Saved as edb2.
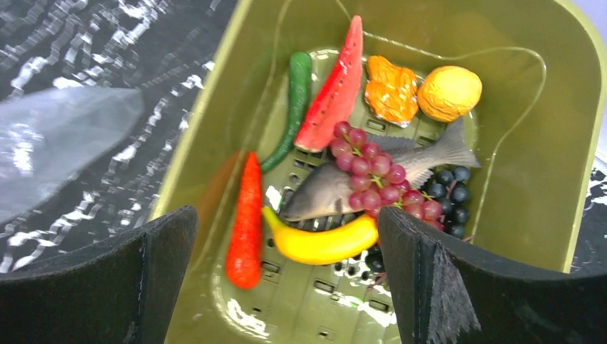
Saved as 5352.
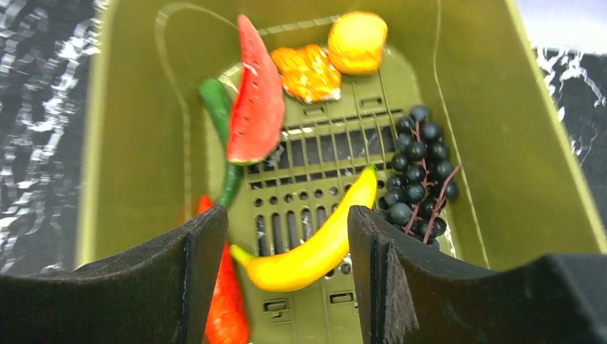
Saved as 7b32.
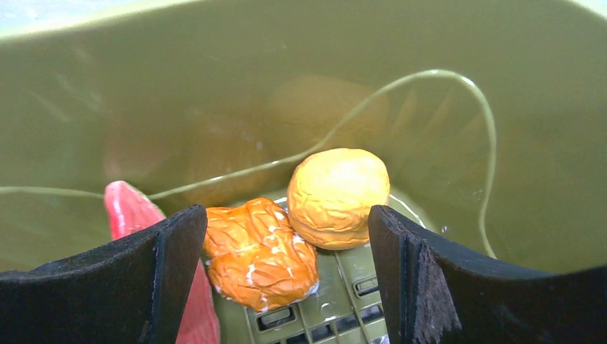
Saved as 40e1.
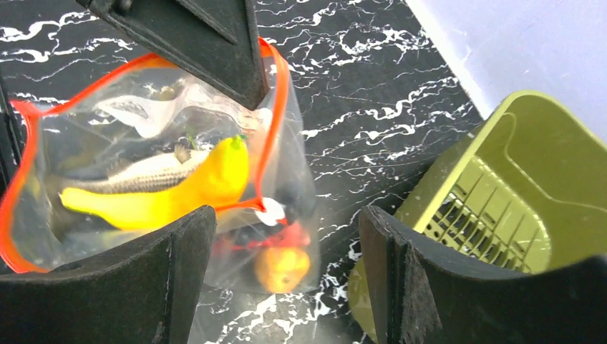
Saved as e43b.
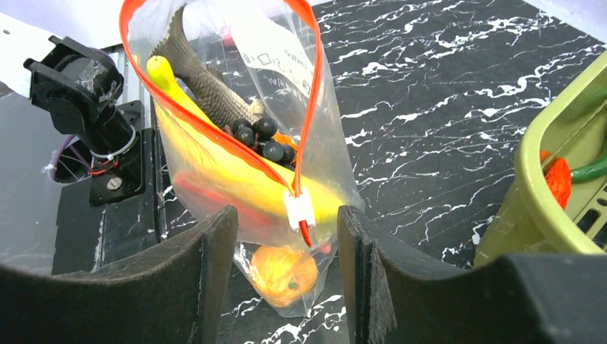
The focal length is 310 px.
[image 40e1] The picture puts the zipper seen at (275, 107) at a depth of 16.7cm.
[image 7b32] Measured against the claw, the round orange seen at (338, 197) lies right.
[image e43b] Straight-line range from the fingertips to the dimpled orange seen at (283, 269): 12.8cm.
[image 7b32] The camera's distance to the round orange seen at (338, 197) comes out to 16.0cm.
